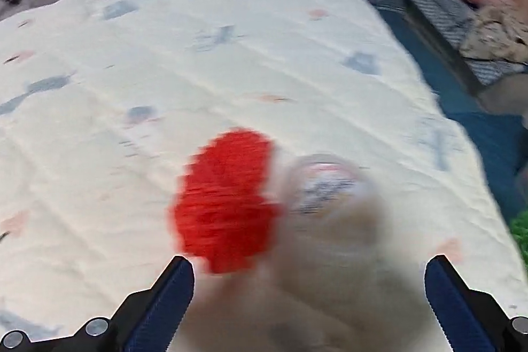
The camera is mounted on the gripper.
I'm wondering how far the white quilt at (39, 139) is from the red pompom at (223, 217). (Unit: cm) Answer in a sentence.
The red pompom at (223, 217) and the white quilt at (39, 139) are 18.5 cm apart.
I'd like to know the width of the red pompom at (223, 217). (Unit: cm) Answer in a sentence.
The physical width of the red pompom at (223, 217) comes out to 4.5 cm.
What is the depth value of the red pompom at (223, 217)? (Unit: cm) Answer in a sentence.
The red pompom at (223, 217) lies at roughly 14.8 cm from the camera.
